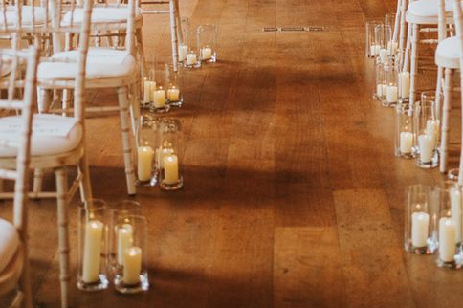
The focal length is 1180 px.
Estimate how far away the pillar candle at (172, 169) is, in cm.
500.8
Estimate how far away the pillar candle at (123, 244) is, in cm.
394.9
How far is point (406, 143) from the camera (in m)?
5.535
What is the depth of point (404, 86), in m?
6.633
